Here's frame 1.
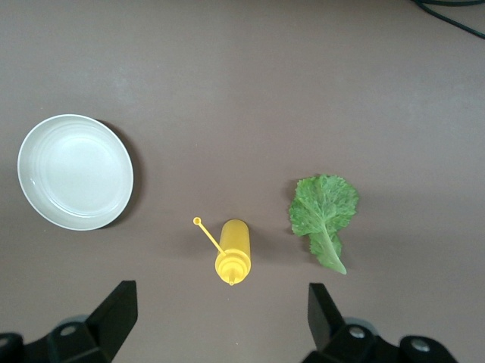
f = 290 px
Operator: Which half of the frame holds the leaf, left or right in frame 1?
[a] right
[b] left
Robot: [a] right
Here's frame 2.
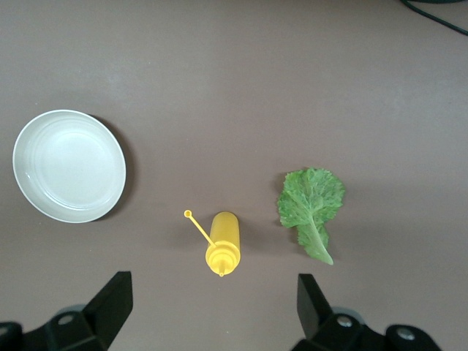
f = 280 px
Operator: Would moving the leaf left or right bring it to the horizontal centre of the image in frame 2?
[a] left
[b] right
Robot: [a] left
